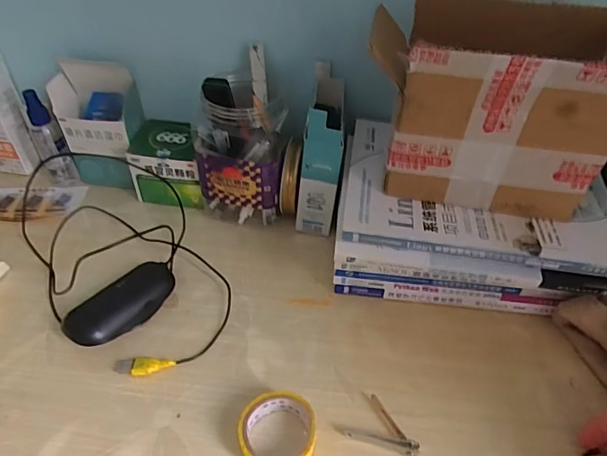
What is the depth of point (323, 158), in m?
0.49
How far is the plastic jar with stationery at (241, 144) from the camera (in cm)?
50.4
